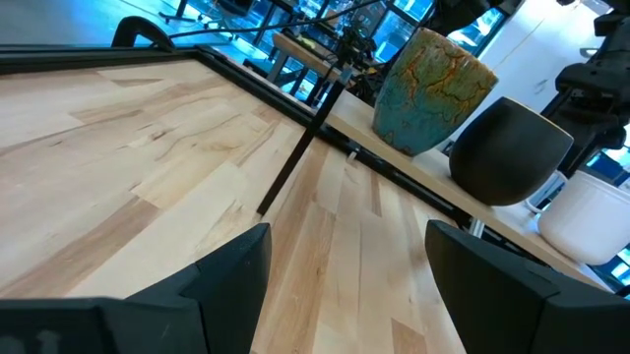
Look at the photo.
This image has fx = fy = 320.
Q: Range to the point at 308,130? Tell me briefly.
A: Measured from the camera, the point at 308,130 is 34.3cm away.
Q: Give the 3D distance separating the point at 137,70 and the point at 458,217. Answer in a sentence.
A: The straight-line distance between the point at 137,70 and the point at 458,217 is 75.8cm.
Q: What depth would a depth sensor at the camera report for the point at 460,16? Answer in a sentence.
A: From the viewpoint of this photo, the point at 460,16 is 58.9cm away.
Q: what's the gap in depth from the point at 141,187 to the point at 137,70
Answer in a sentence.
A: How much farther the point at 137,70 is than the point at 141,187 from the camera: 20.2cm.
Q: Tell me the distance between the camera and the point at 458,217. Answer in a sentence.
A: Relative to the camera, the point at 458,217 sits at a depth of 79.9cm.
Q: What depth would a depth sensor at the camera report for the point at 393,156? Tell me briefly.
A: The camera depth at the point at 393,156 is 34.8cm.
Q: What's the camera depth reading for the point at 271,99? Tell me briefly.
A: Measured from the camera, the point at 271,99 is 74.1cm away.
